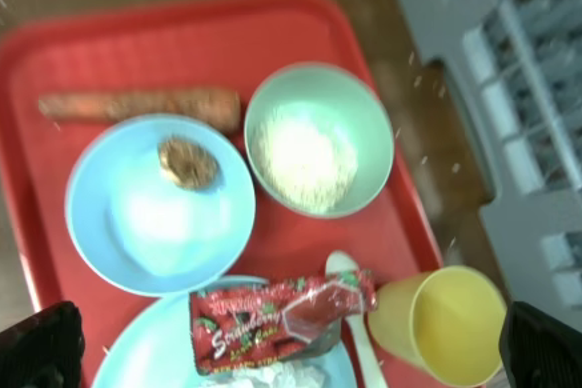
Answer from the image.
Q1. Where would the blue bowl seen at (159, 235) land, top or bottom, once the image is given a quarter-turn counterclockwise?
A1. bottom

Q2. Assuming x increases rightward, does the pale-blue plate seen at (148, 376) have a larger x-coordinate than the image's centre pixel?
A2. no

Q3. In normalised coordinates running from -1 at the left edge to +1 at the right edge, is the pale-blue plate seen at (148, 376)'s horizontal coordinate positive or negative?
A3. negative

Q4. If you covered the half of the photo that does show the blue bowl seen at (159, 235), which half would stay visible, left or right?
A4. right

